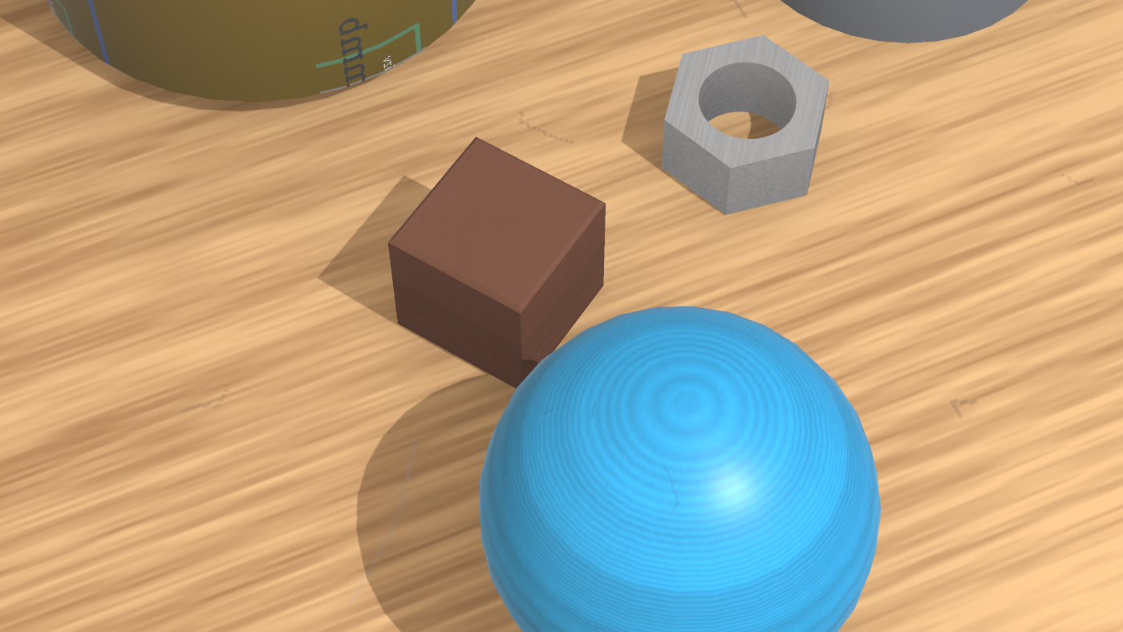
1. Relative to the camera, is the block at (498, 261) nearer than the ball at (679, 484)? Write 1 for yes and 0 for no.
0
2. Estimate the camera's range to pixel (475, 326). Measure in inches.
13.4
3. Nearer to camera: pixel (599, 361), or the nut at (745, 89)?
pixel (599, 361)
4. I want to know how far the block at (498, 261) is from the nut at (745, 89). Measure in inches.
2.6
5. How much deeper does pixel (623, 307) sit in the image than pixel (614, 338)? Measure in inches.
2.5
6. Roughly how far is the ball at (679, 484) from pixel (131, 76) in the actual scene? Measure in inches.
5.9
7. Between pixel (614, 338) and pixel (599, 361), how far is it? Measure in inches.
0.2
